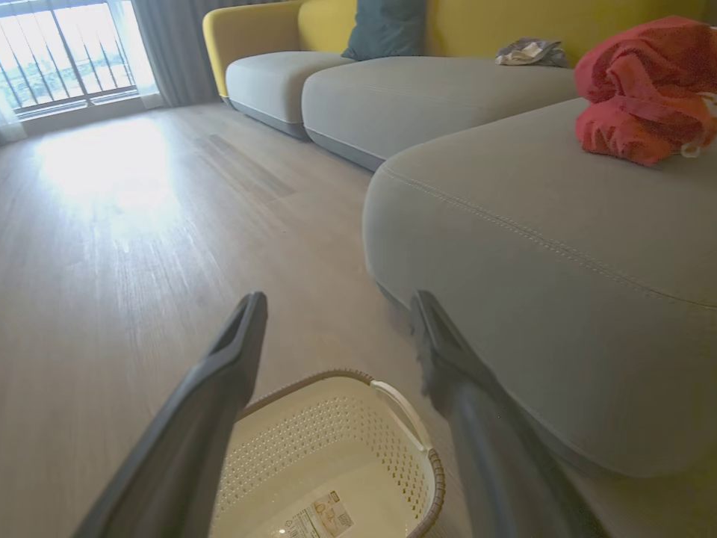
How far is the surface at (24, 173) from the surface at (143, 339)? 1.83 m
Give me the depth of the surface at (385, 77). 1.22 m
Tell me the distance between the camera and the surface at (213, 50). 2.40 m
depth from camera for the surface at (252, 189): 1.41 m
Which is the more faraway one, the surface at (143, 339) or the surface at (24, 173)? The surface at (24, 173)
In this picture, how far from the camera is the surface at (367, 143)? 1.29 m
